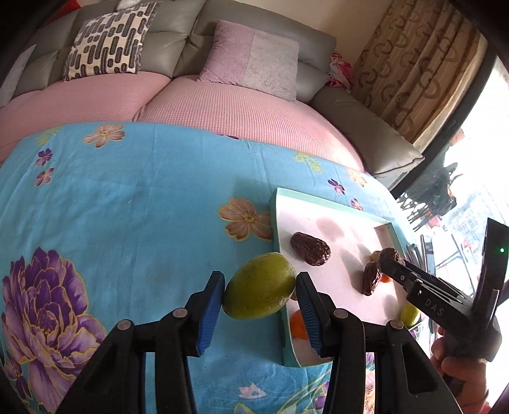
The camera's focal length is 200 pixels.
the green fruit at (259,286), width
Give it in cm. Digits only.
4.9
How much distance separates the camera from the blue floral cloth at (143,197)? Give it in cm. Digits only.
22.1
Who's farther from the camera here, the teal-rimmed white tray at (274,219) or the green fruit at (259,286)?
teal-rimmed white tray
